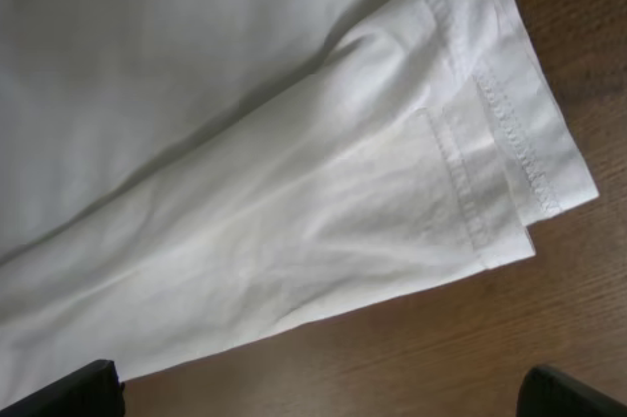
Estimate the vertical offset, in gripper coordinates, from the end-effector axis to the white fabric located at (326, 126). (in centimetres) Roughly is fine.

3 cm up

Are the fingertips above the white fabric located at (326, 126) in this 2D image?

nope

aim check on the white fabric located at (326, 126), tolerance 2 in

yep

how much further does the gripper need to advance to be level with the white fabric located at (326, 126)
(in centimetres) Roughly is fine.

13 cm

